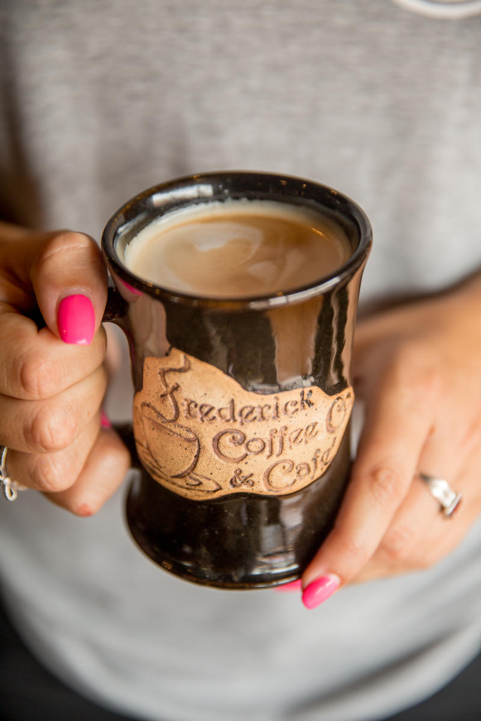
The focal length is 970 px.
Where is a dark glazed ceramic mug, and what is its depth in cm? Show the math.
Location: (238, 396)
Opposite edges: (235, 587), (241, 174)
Span in pixels = sqrt((241 - 235)**2 + (587 - 174)**2) = 413 px
Actual span ~ 12.9 cm
Depth = focal length * actual span / span in pixels = 970 * 12.9 / 413 = 30.3 cm
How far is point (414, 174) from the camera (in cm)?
44.4
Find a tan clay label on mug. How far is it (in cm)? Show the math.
Location: (233, 430)
Opposite edges: (133, 417), (339, 443)
Span in pixels = sqrt((339 - 133)**2 + (443 - 417)**2) = 208 px
Actual span ~ 6.4 cm
Depth = focal length * actual span / span in pixels = 970 * 6.4 / 208 = 29.8 cm
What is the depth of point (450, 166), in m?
0.45
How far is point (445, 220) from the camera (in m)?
0.46
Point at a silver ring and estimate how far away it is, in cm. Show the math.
Location: (442, 493)
Opposite edges: (425, 473), (455, 509)
Span in pixels = sqrt((455 - 425)**2 + (509 - 473)**2) = 47 px
Actual span ~ 1.9 cm
Depth = focal length * actual span / span in pixels = 970 * 1.9 / 47 = 39.2 cm
